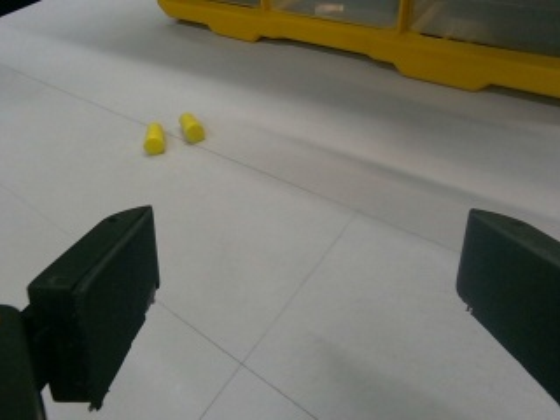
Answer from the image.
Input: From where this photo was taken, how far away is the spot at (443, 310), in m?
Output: 0.155
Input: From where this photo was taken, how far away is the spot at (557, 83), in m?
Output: 0.220
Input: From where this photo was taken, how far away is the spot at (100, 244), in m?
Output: 0.076
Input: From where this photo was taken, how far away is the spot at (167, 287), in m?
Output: 0.177
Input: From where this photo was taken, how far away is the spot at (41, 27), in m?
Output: 0.433
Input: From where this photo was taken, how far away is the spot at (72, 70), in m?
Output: 0.344
